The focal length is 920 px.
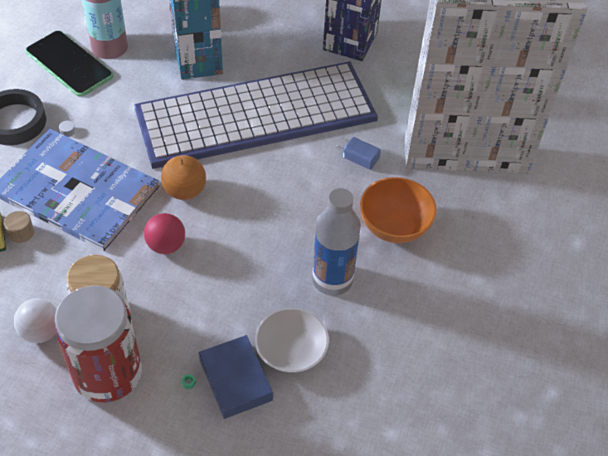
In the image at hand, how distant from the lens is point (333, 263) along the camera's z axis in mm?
1180

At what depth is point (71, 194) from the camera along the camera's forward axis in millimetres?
1313

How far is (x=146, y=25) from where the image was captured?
5.103ft

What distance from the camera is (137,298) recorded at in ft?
4.03

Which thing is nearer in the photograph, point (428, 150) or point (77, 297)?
point (77, 297)

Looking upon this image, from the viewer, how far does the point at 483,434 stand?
1127 mm

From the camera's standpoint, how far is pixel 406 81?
58.84 inches

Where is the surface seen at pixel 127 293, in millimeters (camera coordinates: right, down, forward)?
(-238, 88, 1233)

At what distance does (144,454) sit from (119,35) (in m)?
0.70

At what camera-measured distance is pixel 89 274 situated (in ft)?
3.70

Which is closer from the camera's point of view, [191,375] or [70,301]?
[70,301]

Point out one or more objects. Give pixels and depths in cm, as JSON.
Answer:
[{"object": "book", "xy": [75, 189], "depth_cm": 131.9}, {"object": "ball", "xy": [164, 233], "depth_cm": 123.1}, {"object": "charger", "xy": [361, 152], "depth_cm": 136.6}]

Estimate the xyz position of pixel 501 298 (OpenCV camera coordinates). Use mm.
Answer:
(269, 97, 1247)

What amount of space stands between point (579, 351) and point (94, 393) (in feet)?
2.05

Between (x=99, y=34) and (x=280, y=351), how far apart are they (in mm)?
620

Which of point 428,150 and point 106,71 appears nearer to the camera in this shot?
point 428,150

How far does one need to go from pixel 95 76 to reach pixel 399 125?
1.609 ft

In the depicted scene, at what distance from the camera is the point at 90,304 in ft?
3.46
